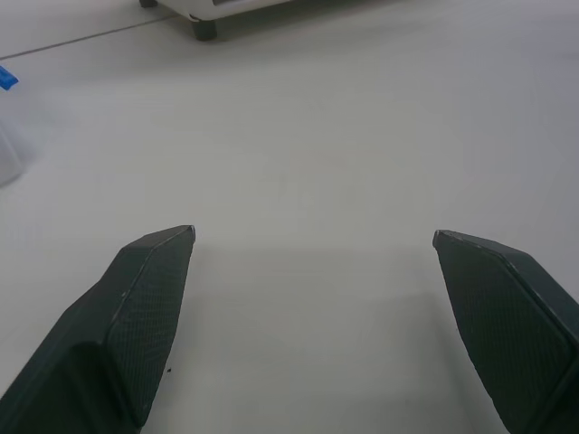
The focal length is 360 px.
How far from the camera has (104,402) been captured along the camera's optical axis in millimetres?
61

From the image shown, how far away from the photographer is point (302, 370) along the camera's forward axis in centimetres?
9.2

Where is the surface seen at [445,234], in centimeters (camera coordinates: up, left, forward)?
(-0.4, -4.1, 9.4)

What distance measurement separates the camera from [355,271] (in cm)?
11.0

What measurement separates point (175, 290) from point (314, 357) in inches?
1.60

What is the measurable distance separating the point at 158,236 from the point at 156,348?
2.6 centimetres

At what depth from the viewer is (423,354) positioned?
0.091 m

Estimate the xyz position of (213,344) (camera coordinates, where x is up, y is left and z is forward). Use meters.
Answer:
(-0.033, 0.020, 0.092)

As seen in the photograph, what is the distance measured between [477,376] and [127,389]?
78 millimetres

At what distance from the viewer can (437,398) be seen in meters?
0.083

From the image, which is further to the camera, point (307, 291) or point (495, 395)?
point (307, 291)

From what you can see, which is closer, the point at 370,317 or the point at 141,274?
the point at 141,274

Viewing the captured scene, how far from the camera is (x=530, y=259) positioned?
0.239ft

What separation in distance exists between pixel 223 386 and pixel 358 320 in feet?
0.132

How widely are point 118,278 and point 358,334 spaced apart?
0.063 meters

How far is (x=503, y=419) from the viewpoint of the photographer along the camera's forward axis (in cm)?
7.0

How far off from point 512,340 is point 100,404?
0.074 meters

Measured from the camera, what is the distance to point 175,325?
0.082 m

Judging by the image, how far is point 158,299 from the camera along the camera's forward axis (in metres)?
0.073

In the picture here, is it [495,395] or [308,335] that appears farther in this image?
[308,335]

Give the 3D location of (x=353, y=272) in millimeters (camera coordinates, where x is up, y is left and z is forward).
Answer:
(-17, -20, 110)
